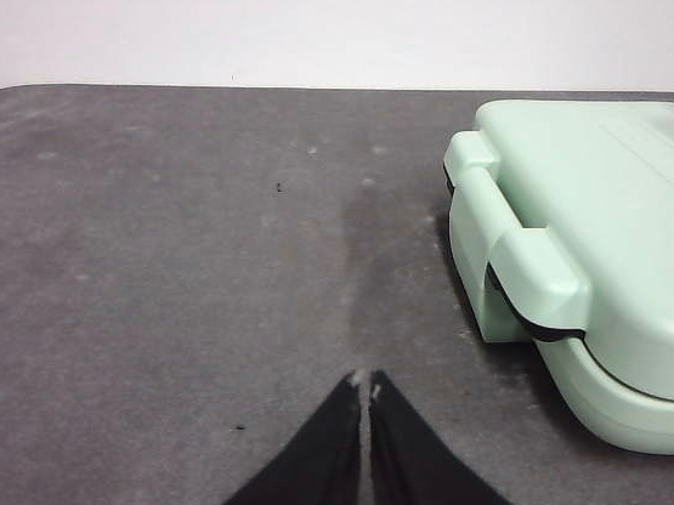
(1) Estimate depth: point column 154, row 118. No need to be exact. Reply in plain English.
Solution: Looks like 589 millimeters.
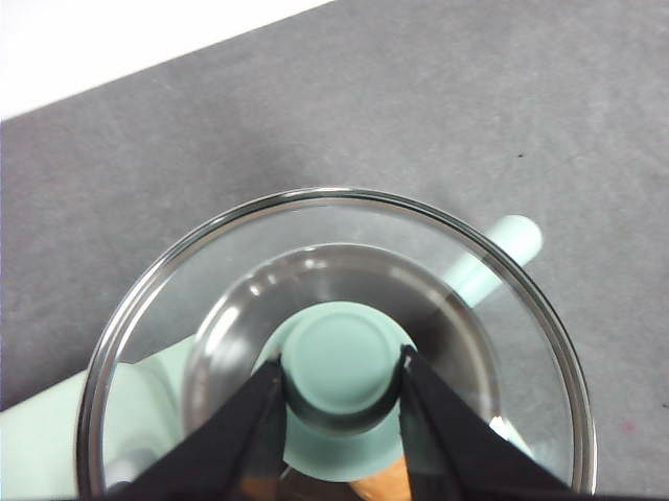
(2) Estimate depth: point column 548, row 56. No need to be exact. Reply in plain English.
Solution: Looks like 543 millimeters.
